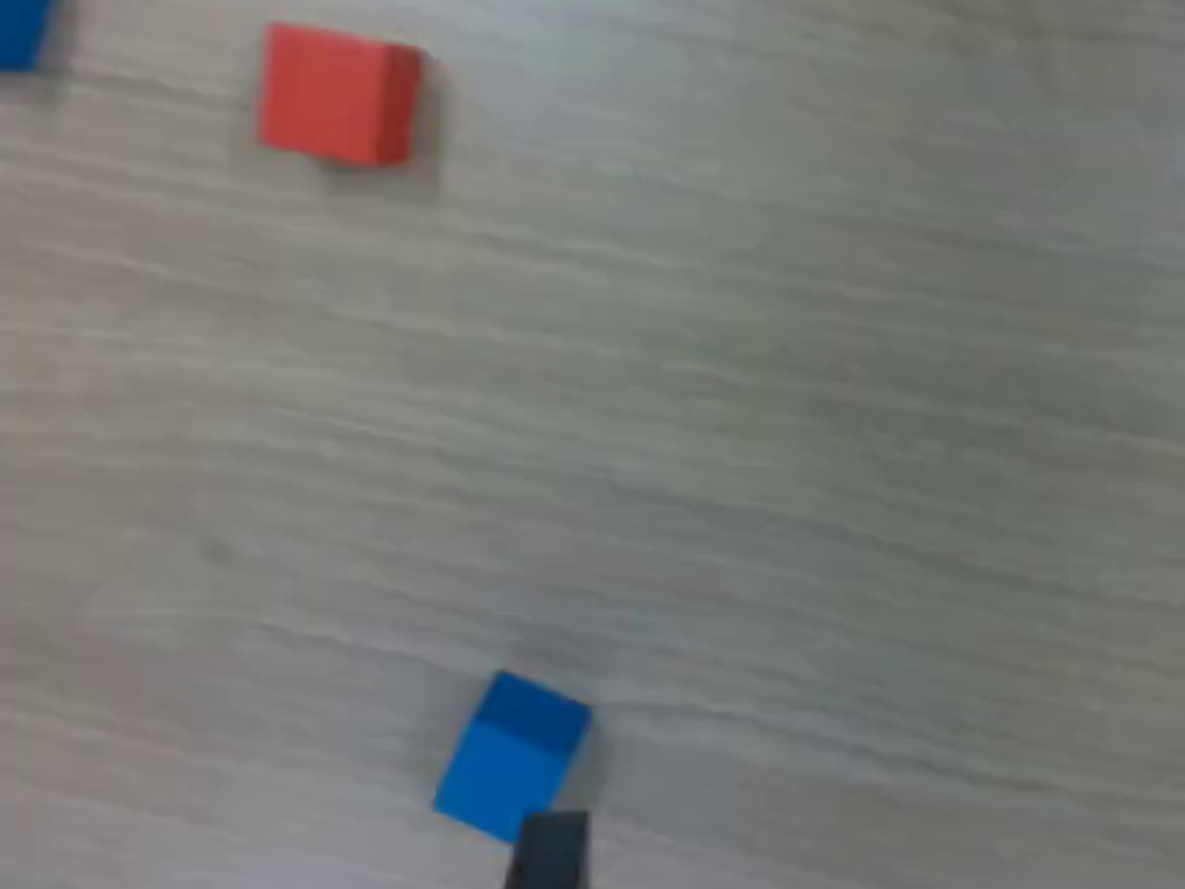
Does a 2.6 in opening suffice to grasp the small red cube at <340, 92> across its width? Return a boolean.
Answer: True
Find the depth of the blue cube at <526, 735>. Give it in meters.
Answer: 0.305 m
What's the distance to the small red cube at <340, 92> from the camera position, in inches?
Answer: 10.9 in
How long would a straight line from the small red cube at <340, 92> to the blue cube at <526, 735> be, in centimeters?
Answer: 14.8 cm
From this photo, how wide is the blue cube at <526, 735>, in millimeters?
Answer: 24 mm
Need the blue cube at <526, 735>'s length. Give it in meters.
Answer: 0.035 m
